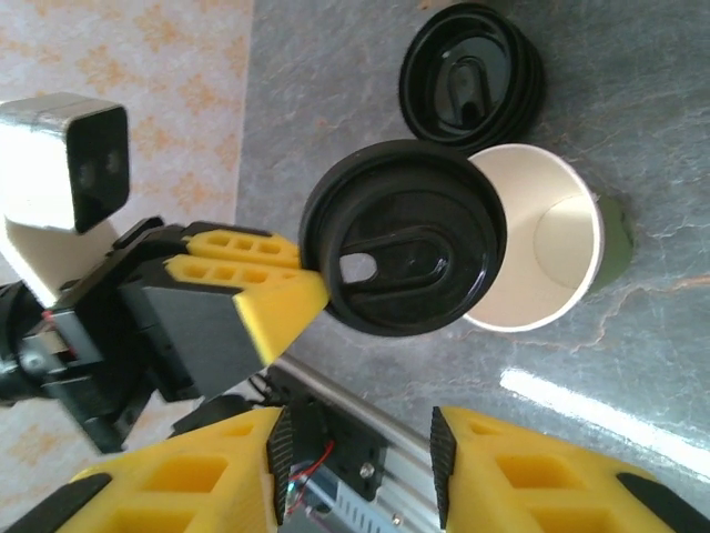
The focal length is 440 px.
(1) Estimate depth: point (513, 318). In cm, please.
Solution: Roughly 21.5cm
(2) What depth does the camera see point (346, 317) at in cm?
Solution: Roughly 17.9cm
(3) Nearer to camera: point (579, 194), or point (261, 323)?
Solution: Point (261, 323)
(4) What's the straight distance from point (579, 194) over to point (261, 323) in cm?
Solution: Roughly 22.4cm
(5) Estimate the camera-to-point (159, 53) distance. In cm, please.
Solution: Roughly 58.2cm
